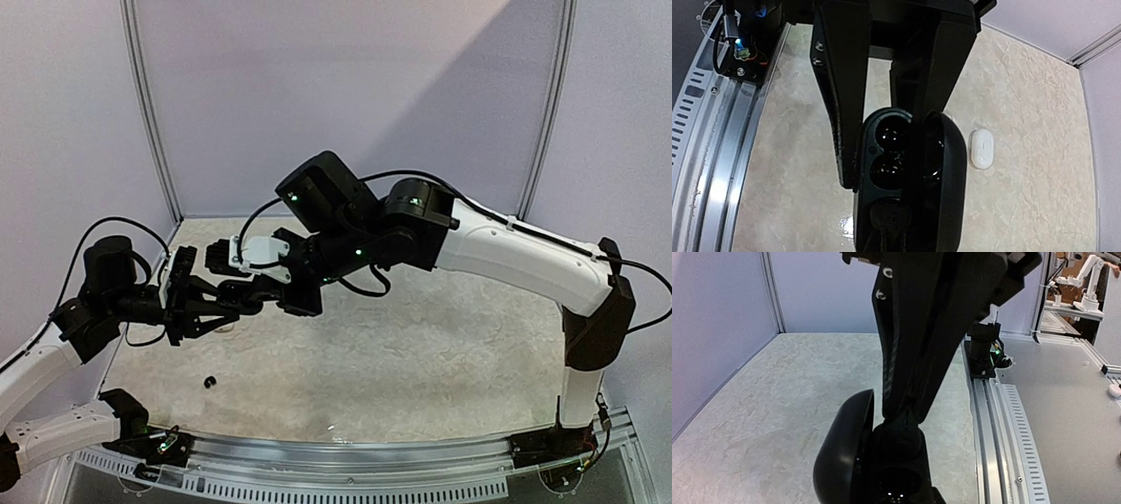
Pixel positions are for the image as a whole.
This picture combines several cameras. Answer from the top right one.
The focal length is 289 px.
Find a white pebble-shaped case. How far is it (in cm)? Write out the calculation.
Location: (982, 147)
Edge pixels: (981, 127), (981, 169)
Apparent span = 169 - 127 = 42 px
Physical span ≈ 6.8 cm
Distance = focal length · physical span / apparent span = 289 · 6.8 / 42 = 46.8 cm
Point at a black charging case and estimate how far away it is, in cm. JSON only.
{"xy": [908, 171], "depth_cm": 10.9}
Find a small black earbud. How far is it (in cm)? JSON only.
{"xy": [889, 216], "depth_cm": 9.6}
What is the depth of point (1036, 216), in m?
0.447
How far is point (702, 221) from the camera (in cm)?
28.4
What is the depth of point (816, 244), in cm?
32.5
